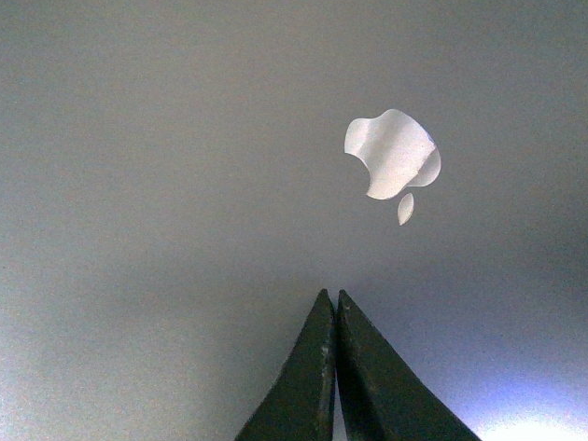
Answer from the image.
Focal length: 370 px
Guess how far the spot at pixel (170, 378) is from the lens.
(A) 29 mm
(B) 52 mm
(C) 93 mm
(C) 93 mm
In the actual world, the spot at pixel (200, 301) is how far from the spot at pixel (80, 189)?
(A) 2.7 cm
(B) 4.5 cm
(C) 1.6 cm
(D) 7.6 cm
(B) 4.5 cm
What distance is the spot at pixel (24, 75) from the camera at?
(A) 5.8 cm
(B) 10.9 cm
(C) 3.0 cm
(B) 10.9 cm
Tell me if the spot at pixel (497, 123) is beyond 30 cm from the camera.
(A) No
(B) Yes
(A) No
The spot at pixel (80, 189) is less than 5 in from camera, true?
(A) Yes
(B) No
(A) Yes
